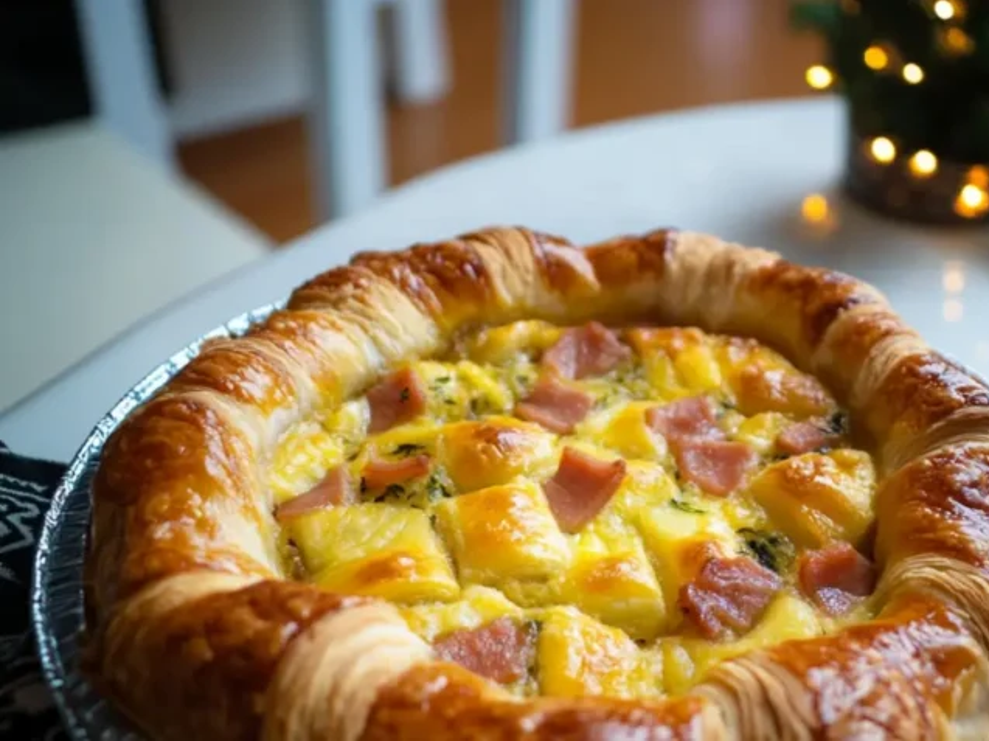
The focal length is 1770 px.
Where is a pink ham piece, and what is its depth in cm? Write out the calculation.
Pixel: (491, 650)
Endpoints: (433, 647), (533, 651)
Apparent span = √((533 − 433)² + (651 − 647)²) = 100 px
Real span ≈ 2.2 cm
Depth = focal length × real span ÷ apparent span = 1770 × 2.2 ÷ 100 = 38.9 cm
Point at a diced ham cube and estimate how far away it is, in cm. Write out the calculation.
Pixel: (727, 597)
Endpoints: (685, 617), (773, 572)
Apparent span = √((773 − 685)² + (617 − 572)²) = 99 px
Real span ≈ 2.3 cm
Depth = focal length × real span ÷ apparent span = 1770 × 2.3 ÷ 99 = 41.1 cm
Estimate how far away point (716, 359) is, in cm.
48.8
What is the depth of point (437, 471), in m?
0.437
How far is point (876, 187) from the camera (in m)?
0.654
